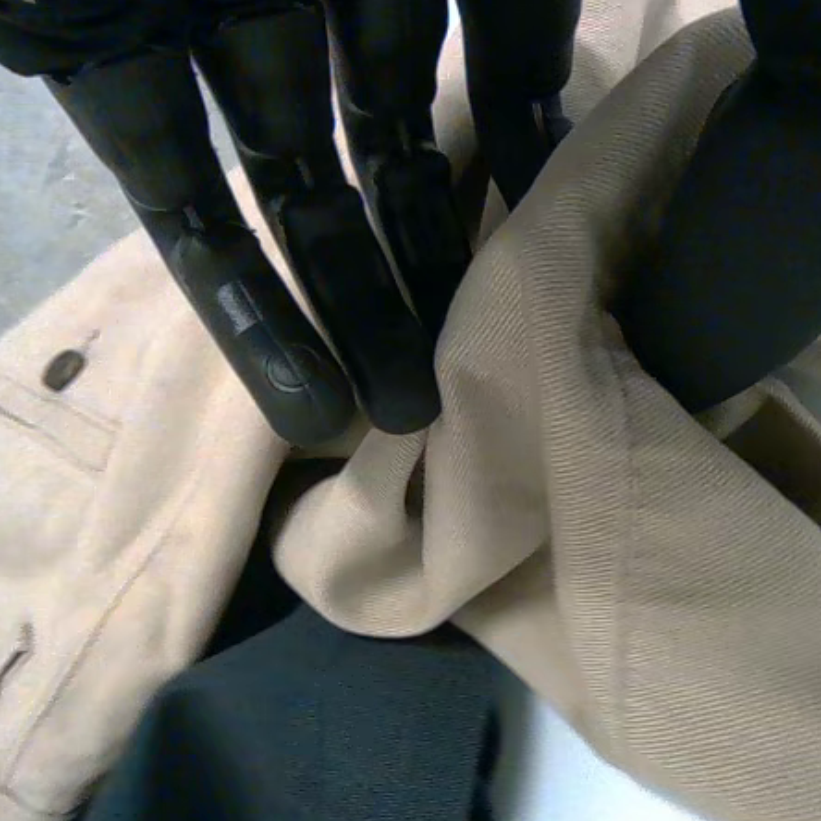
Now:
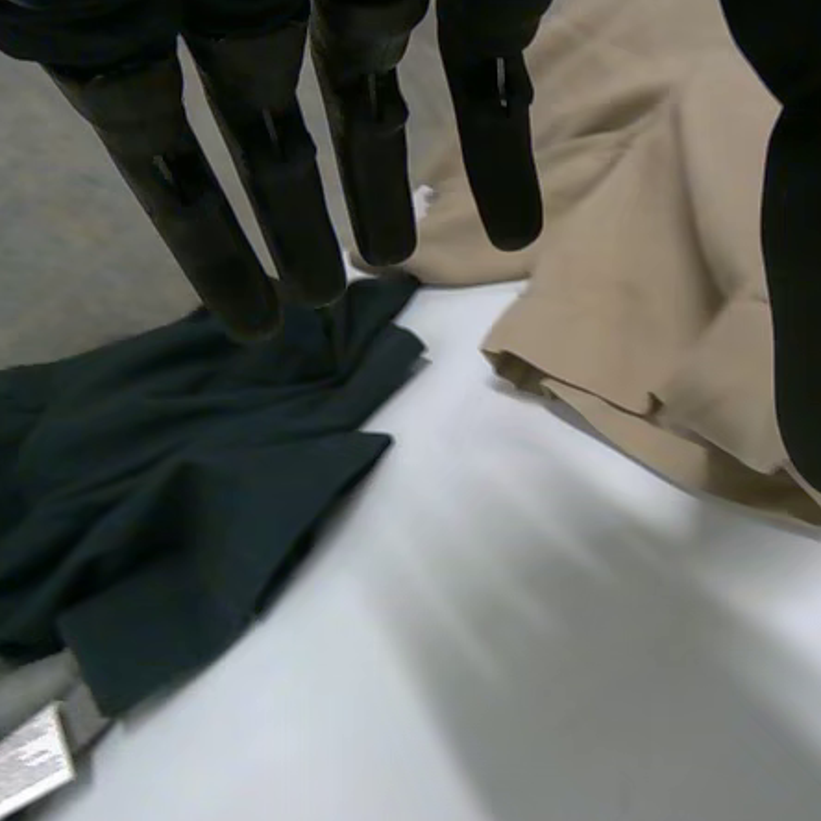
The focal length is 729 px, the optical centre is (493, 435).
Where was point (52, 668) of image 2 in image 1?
out of view
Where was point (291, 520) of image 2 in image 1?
[445, 736]
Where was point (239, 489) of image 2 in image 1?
[301, 712]
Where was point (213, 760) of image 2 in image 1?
out of view
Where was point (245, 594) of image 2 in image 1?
out of view
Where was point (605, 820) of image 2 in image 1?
out of view
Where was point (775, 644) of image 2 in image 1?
out of view
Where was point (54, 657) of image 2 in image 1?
out of view
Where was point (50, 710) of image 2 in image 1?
out of view
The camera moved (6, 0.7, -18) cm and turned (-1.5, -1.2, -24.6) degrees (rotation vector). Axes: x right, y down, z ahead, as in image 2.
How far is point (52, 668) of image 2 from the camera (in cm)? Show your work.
In image 1: out of view, so can't triangulate
Depth by eye ≈ 31.9 cm
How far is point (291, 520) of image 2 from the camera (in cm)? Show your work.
In image 1: (445, 736)
Lens distortion: small
With the camera's turn undone = (445, 736) rotated by (1.5, 1.2, 24.6) degrees = (345, 670)
Shift in y = 670 - 520 = 150 px
Pixels from centre = 670 - 435 = 235 px
Depth = (focal length * move down - pixels from centre * move ahead) / shift = (729 * 0.7 - 235 * (-18)) / 150 = (510.3 - (-4230)) / 150 = 4740.3 / 150 = 31.6 cm
